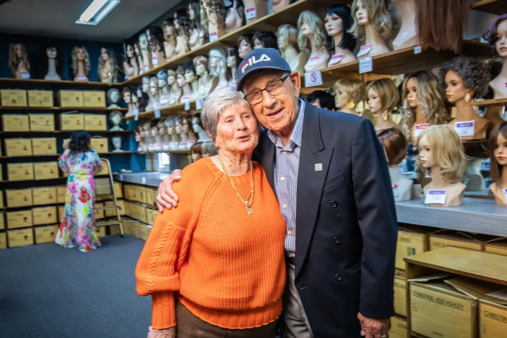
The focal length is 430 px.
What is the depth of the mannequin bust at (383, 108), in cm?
309.2
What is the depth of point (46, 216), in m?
6.965
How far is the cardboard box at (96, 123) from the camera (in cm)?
757.8
